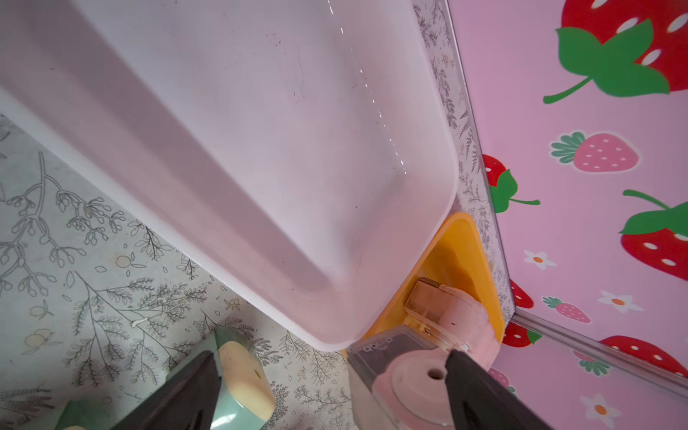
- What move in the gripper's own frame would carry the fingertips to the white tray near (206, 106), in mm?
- 106 millimetres to the left, 79 millimetres up, 154 millimetres forward.
